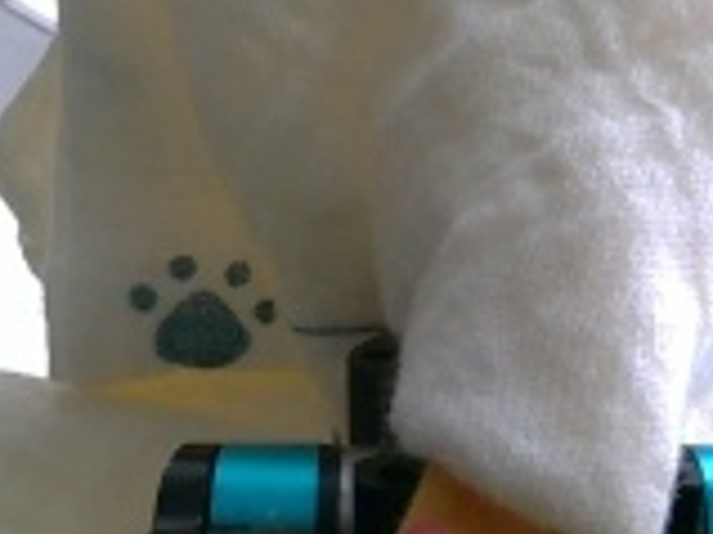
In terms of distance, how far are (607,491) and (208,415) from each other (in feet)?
0.20

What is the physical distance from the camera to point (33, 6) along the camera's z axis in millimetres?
2283

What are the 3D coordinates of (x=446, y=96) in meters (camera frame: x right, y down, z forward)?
(0.008, -0.015, 0.087)

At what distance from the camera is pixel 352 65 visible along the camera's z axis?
0.10m

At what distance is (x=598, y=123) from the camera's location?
8.2cm

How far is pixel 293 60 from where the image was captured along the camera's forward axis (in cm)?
9.7

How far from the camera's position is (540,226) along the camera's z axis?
78mm

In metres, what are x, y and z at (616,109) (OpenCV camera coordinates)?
(0.022, -0.013, 0.083)

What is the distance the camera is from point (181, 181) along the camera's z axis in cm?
11.6

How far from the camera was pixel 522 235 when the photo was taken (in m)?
0.08

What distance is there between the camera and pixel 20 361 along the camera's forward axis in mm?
450

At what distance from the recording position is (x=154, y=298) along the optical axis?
0.12m

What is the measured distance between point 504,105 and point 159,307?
56mm

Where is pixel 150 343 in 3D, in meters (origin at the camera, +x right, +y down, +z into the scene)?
(-0.026, 0.010, 0.124)
